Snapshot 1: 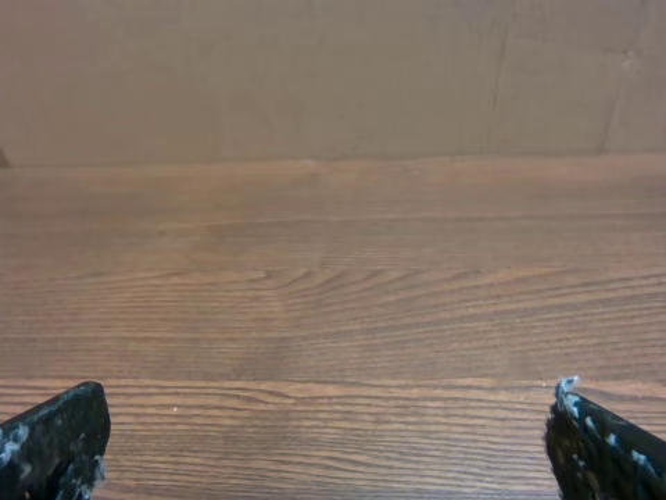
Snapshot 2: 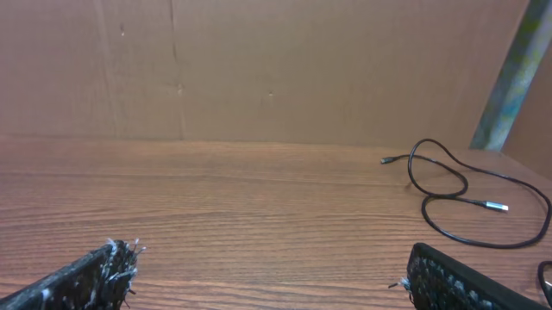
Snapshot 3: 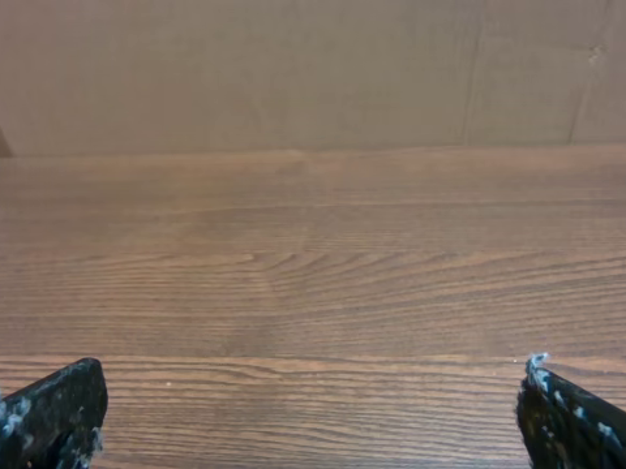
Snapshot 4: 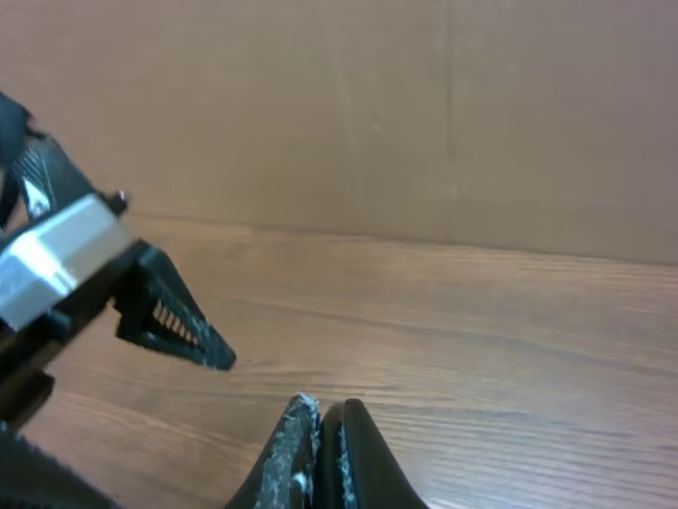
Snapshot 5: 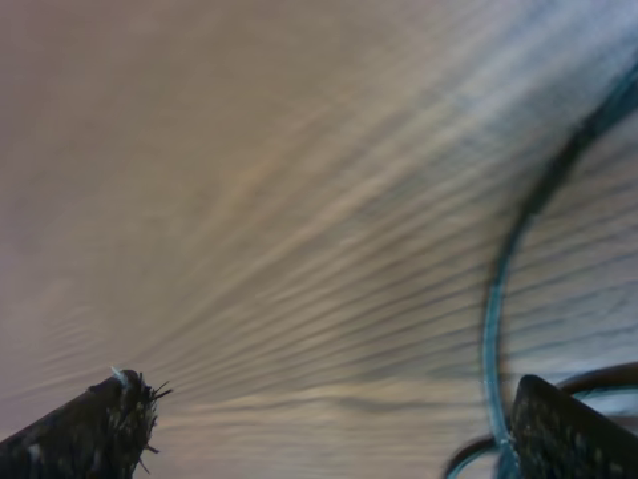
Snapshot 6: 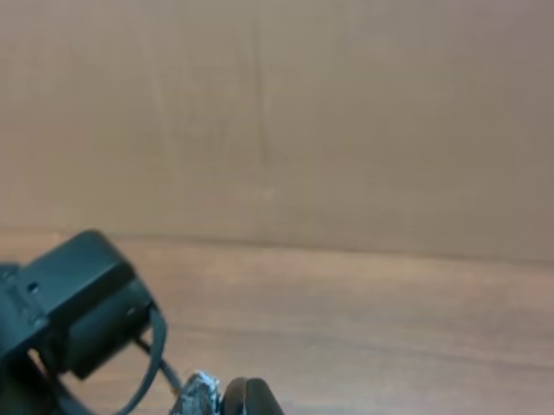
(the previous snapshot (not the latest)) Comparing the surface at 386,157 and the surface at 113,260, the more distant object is the surface at 113,260.
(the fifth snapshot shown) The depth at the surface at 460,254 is 17.2 centimetres.
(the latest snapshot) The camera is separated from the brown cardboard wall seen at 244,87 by 62.0 centimetres.
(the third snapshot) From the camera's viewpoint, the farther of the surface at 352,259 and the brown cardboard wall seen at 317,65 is the brown cardboard wall seen at 317,65.
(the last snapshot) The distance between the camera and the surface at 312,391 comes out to 62.1 centimetres.
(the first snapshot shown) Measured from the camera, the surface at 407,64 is 54.7 centimetres away.
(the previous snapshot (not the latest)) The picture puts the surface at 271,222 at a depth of 22.3 centimetres.
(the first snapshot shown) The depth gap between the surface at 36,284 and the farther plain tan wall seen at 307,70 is 15.1 centimetres.
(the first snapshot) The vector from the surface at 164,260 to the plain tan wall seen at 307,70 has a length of 29.5 centimetres.
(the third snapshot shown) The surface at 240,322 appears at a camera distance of 32.9 centimetres.
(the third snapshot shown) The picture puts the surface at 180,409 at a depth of 26.6 centimetres.
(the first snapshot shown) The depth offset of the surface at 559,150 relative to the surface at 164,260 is 16.5 centimetres.
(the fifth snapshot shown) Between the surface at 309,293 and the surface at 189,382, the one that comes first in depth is the surface at 309,293.
